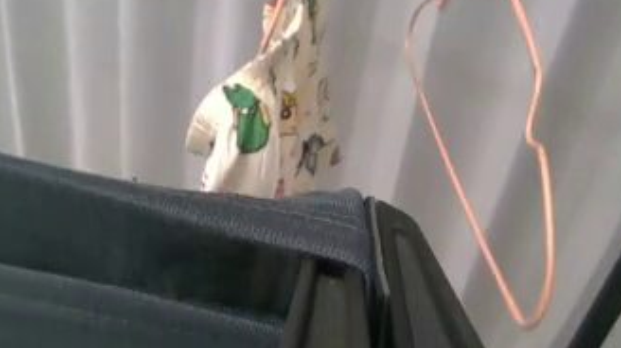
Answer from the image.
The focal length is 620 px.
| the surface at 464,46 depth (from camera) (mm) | 1045 |
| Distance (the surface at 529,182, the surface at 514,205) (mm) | 50 |
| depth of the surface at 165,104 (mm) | 1409 |
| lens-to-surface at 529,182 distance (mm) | 1065 |
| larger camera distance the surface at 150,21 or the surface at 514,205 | surface at 150,21 |
